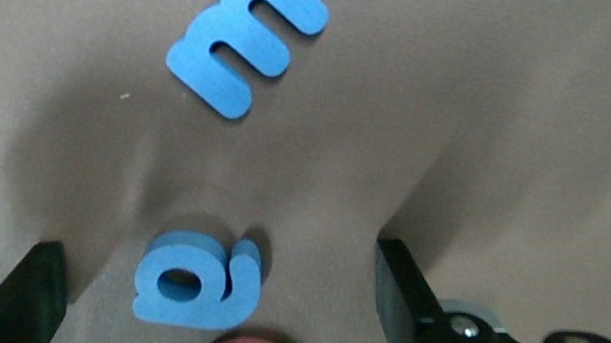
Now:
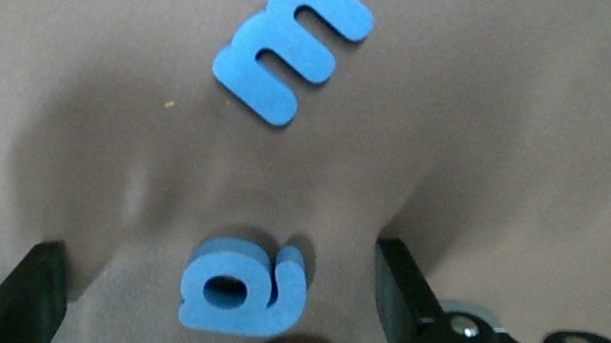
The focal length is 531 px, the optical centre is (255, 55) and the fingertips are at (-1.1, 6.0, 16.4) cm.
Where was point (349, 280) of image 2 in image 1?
[306, 274]
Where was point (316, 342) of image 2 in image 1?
[272, 335]
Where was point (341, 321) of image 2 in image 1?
[297, 315]
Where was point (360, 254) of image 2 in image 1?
[316, 248]
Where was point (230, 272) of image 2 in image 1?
[184, 265]
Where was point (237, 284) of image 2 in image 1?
[191, 278]
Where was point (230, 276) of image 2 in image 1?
[184, 269]
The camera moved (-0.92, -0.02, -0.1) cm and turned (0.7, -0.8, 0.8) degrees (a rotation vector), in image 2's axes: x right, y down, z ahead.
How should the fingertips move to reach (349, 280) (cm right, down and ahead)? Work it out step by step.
In image 1: (306, 274)
Lens distortion: small
Without the rotation = (306, 274) rotated by (-0.7, 0.8, -0.8) degrees = (317, 281)
Parallax in x = 317 − 349 = -32 px
Pixels from centre = 317 − 255 = 62 px
Depth = (focal length × move right − pixels from centre × move ahead) / parallax = (531 × (-0.92) − 62 × (-0.1)) / (-32) = (-488.52 − (-6.2)) / (-32) = -482.32 / (-32) = 15.1 cm
Right of the camera = (x − centre x) × depth / focal length = (349 − 255) × 15.1 / 531 = 2.7 cm
Down from the camera = (y − centre y) × depth / focal length = (280 − 55) × 15.1 / 531 = 6.4 cm
Offset = (right, down, depth) − fingertips = (2.7, 6.4, 15.1) − (-1.1, 6.0, 16.4) = (3.8, 0.4, -1.3) cm
Between the fingers? maybe
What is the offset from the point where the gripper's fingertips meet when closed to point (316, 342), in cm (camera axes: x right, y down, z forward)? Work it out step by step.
In image 1: (272, 335)
Lens distortion: small
Without the rotation = (272, 335) rotated by (-0.7, 0.8, -0.8) degrees = (284, 343)
Parallax in x = 284 − 316 = -32 px
Pixels from centre = 284 − 255 = 29 px
Depth = (focal length × move right − pixels from centre × move ahead) / parallax = (531 × (-0.92) − 29 × (-0.1)) / (-32) = (-488.52 − (-2.9)) / (-32) = -485.62 / (-32) = 15.2 cm
Right of the camera = (x − centre x) × depth / focal length = (316 − 255) × 15.2 / 531 = 1.7 cm
Down from the camera = (y − centre y) × depth / focal length = (342 − 55) × 15.2 / 531 = 8.2 cm
Offset = (right, down, depth) − fingertips = (1.7, 8.2, 15.2) − (-1.1, 6.0, 16.4) = (2.8, 2.2, -1.2) cm
Between the fingers? no
